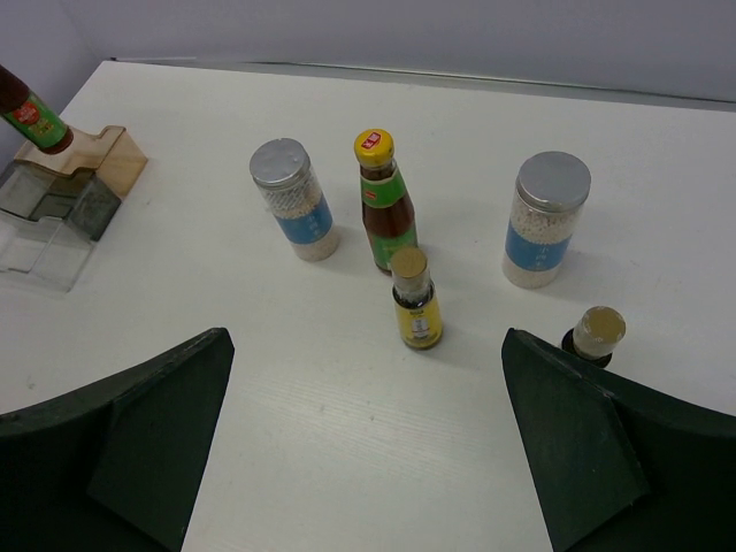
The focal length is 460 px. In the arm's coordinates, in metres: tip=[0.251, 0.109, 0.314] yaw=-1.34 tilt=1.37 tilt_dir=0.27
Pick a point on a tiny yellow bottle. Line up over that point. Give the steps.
Tiny yellow bottle: at (415, 298)
Spot straight below the gripper: (425, 459)
Offset right in the picture ~ 0.005 m (as if seen from straight overhead; perspective puts the point's pixel left of the landing spot)
Offset up in the picture ~ 0.111 m
Picture right, in the arm's axes = (cos(yaw), sin(yaw)) = (cos(-1.34), sin(-1.34)) = (0.229, -0.973)
Picture up, in the arm's axes = (-sin(yaw), cos(yaw)) = (0.973, 0.229)
Move = offset right * picture right + offset up * picture up = 0.005 * (0.229, -0.973) + 0.111 * (0.973, 0.229) = (0.109, 0.021) m
New position = tip + move = (0.251, 0.109) + (0.109, 0.021) = (0.360, 0.130) m
Length of the move = sqrt(0.109**2 + 0.021**2) = 0.111 m
Lined up to begin with (within 0.02 m)? 0.111 >= 0.02, so no
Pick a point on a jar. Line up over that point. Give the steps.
Jar: at (553, 183)
Spot straight below the gripper: (425, 459)
Offset right in the picture ~ 0.124 m
Offset up in the picture ~ 0.191 m
Picture right, in the arm's axes = (cos(yaw), sin(yaw)) = (cos(-1.34), sin(-1.34)) = (0.229, -0.973)
Picture up, in the arm's axes = (-sin(yaw), cos(yaw)) = (0.973, 0.229)
Move = offset right * picture right + offset up * picture up = 0.124 * (0.229, -0.973) + 0.191 * (0.973, 0.229) = (0.214, -0.077) m
New position = tip + move = (0.251, 0.109) + (0.214, -0.077) = (0.465, 0.032) m
Length of the move = sqrt(0.214**2 + (-0.077)**2) = 0.227 m
Lined up to begin with (within 0.02 m)? 0.227 >= 0.02, so no
